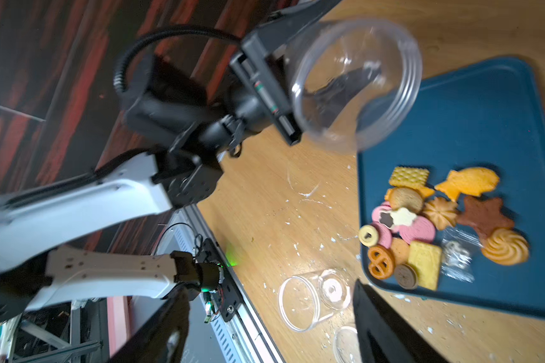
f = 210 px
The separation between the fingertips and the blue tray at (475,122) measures 37.9 cm.
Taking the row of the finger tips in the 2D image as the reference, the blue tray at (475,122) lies above it.
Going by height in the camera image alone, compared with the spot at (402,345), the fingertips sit higher.
